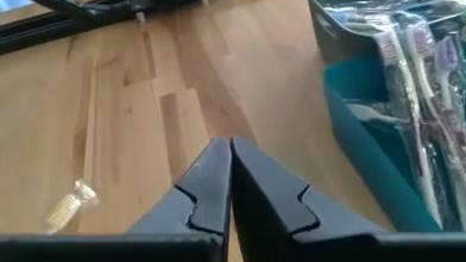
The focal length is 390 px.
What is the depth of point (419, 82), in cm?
30.0
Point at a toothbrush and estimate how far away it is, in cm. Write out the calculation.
Pixel: (386, 38)
Endpoints: (385, 31), (441, 220)
Size in pixels = sqrt((441 - 385)^2 + (220 - 31)^2) = 197 px
Actual size ≈ 15.1 cm
Distance from the camera = focal length * actual size / size in pixels = 390 * 15.1 / 197 = 29.9 cm
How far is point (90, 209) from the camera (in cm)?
35.1
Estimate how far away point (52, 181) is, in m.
0.387
